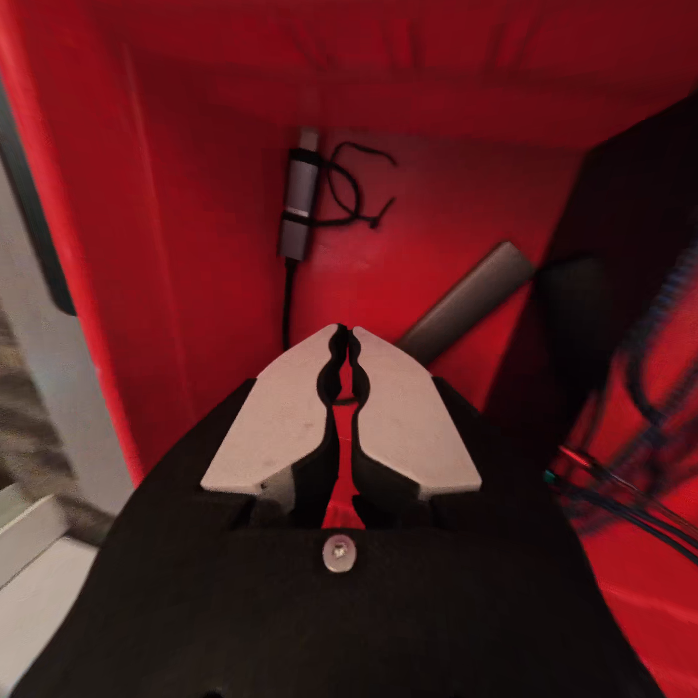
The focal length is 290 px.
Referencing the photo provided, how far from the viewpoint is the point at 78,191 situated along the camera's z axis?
0.237ft

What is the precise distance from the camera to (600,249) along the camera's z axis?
9.2 centimetres

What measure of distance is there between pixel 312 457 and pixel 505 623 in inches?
1.73

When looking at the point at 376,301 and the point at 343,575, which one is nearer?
the point at 343,575

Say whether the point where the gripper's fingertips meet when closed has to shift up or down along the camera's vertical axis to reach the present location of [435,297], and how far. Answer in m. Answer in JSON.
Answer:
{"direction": "up", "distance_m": 0.018}

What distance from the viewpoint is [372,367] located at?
10.0 centimetres

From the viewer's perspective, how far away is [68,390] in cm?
28.1

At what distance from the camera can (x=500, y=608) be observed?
0.044 meters

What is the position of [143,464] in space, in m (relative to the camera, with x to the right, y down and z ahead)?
(-0.079, 0.045, 0.113)

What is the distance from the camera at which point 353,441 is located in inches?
2.95

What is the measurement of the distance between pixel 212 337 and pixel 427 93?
0.120m

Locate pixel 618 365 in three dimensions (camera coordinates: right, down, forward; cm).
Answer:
(13.4, 0.8, 14.6)

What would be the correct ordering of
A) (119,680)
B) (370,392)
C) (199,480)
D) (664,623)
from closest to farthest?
1. (119,680)
2. (199,480)
3. (370,392)
4. (664,623)

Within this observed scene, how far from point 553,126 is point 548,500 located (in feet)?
0.388

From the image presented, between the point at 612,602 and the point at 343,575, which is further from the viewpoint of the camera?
the point at 612,602

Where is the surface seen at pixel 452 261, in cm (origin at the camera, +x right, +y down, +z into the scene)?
(5.1, -4.4, 14.6)

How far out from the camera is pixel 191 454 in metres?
0.071

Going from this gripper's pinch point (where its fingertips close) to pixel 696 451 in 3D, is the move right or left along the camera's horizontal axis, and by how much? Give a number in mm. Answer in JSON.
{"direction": "right", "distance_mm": 175}

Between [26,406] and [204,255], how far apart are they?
249.4 centimetres

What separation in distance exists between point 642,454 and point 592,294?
113 millimetres

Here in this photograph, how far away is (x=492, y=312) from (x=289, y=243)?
0.111 m

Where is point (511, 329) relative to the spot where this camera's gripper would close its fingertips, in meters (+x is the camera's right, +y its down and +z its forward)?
(0.084, -0.001, 0.007)

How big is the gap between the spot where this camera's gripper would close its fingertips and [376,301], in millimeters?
32

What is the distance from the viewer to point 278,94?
0.102 metres

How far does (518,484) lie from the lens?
0.211 feet

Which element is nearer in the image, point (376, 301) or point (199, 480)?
point (199, 480)

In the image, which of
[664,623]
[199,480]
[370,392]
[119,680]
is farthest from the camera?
[664,623]
